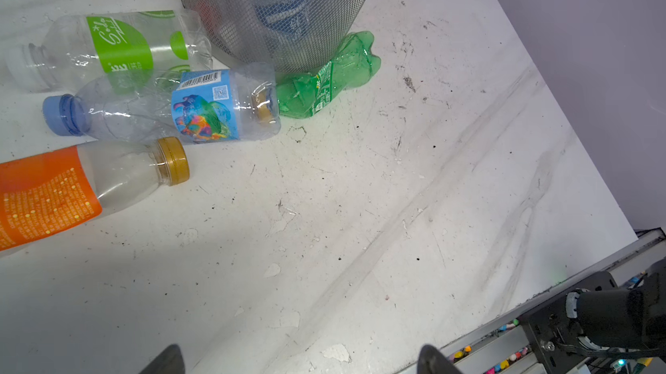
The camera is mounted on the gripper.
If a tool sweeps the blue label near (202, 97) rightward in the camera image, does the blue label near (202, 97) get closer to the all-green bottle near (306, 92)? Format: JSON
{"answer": "yes"}
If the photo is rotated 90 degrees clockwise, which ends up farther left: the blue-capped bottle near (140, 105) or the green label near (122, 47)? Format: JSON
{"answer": "the blue-capped bottle"}
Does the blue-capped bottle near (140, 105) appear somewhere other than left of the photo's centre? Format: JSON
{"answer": "no"}
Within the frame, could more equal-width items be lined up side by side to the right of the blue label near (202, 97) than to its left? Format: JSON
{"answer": "yes"}
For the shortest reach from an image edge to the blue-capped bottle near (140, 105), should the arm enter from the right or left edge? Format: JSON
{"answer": "left"}
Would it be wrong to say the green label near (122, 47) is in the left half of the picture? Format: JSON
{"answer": "no"}
